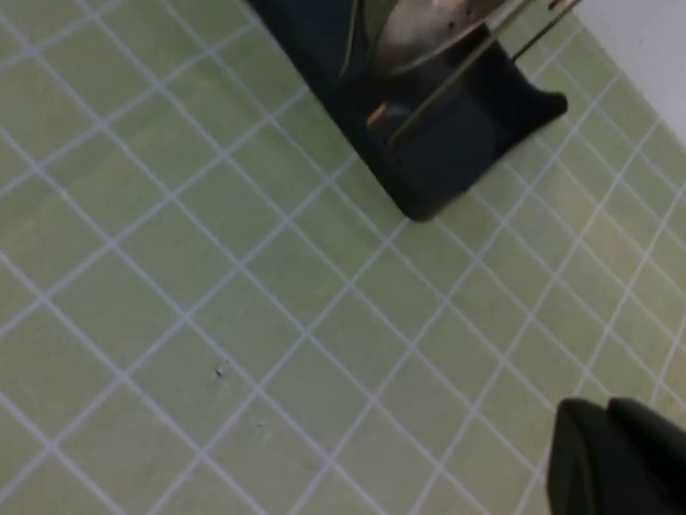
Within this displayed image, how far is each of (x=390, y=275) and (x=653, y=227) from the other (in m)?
0.240

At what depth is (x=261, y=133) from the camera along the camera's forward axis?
14.90 inches

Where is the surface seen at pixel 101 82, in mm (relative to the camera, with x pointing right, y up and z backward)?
(-124, 90, -345)

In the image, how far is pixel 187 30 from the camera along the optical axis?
38.0cm

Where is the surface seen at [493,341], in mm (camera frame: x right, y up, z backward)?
(90, -50, -398)

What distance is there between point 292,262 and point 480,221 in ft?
0.453

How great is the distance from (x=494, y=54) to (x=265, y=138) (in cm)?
19.1

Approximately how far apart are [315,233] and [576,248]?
19.7 centimetres

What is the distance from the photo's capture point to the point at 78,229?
31.4 cm

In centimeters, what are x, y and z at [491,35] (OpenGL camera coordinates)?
(10.2, 15.3, -46.4)

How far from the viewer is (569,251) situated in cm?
45.5

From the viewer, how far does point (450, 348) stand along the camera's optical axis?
0.383m

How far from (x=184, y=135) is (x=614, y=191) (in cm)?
32.0

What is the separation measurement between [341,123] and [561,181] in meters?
0.177

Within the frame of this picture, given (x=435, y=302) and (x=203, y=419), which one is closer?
(x=203, y=419)

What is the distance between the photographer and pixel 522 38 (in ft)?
1.692

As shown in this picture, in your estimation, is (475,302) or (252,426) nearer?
(252,426)

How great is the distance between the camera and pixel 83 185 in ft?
1.059

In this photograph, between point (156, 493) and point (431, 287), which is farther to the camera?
point (431, 287)

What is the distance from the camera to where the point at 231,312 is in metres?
0.333

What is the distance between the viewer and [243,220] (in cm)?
35.4
